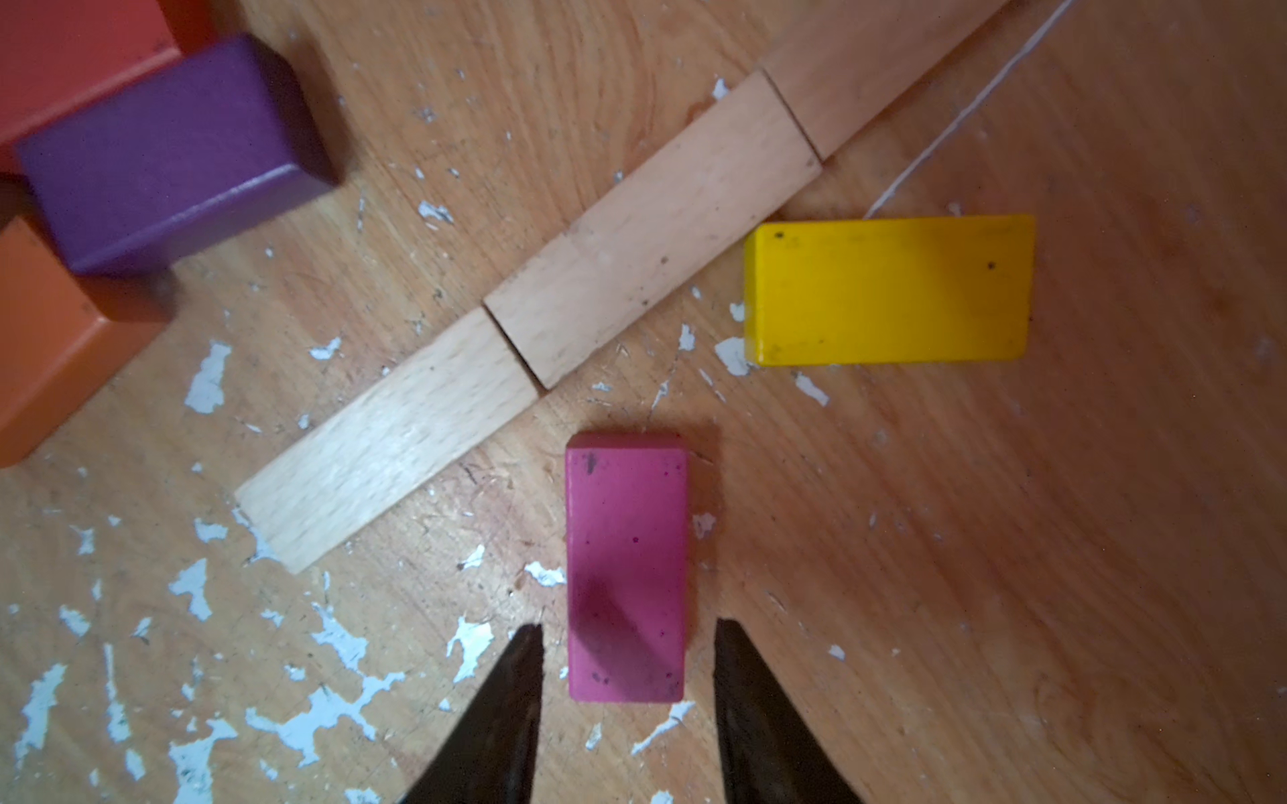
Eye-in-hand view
(1) In a left-right mirrored copy of the photo, which side of the yellow block at (860, 291) is the magenta painted wooden block at (627, 473) on, left or right?
Solution: right
(2) Looking at this photo, which side of the magenta painted wooden block at (627, 473) holds the yellow block at (860, 291), left or right?
Solution: right
